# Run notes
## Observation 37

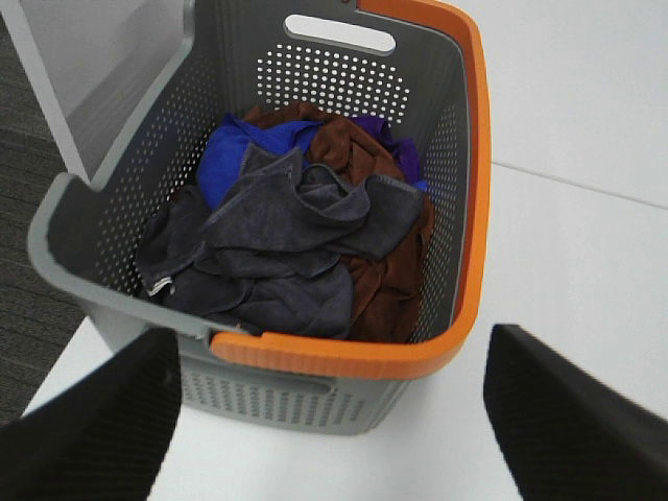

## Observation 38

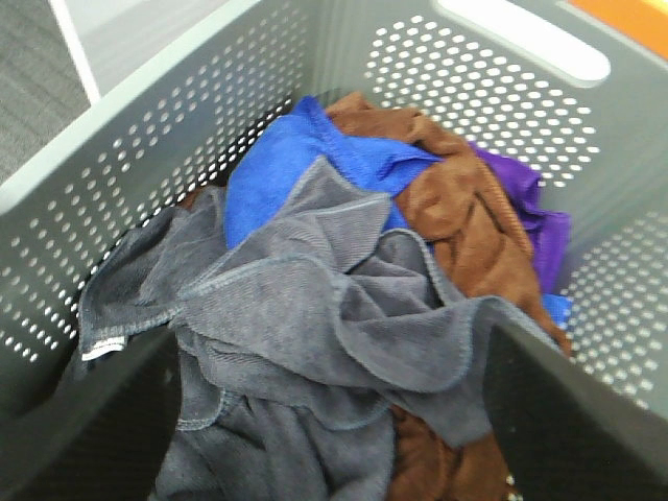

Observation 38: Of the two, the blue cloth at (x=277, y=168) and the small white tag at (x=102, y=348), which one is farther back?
blue cloth
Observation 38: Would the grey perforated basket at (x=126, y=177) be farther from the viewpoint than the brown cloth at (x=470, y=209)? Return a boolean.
false
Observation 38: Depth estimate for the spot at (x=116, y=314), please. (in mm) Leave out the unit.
278
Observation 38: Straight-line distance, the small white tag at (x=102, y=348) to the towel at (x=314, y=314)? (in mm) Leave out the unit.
114
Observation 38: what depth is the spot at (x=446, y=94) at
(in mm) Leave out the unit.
381
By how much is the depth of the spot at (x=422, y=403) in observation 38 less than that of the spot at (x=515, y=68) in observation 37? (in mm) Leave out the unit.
524
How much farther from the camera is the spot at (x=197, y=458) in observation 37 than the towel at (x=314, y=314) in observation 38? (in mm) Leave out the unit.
161
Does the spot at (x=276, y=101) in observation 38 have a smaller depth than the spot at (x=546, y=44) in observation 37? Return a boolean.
true
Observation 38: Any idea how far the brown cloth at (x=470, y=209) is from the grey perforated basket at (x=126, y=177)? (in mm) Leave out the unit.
215
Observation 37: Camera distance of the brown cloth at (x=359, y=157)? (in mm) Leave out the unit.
533
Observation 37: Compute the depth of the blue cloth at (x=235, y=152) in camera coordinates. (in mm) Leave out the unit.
507
